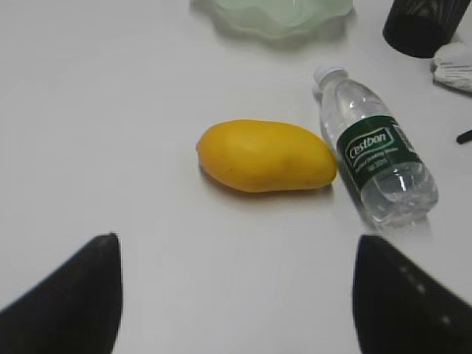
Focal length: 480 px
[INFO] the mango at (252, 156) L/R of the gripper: right
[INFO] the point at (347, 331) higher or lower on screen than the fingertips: lower
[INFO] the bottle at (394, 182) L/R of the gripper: right
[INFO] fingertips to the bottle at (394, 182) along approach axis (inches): 10.0
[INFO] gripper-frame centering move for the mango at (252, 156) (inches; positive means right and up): 0.7, -3.2
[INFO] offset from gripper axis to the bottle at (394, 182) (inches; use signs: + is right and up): 5.2, -3.9
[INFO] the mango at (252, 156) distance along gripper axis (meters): 0.263
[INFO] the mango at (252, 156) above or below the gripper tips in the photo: above
